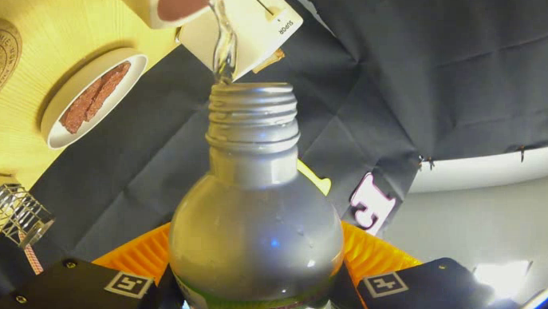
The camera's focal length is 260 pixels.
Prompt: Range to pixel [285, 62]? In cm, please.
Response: 81.5 cm.

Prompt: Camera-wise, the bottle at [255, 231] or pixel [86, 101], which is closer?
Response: The bottle at [255, 231].

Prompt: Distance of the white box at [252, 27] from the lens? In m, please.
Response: 0.324 m.

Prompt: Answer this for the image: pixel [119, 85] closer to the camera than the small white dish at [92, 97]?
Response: No.

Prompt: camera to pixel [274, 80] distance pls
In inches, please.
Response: 31.3 in.

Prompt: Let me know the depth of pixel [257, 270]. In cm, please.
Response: 7.5 cm.

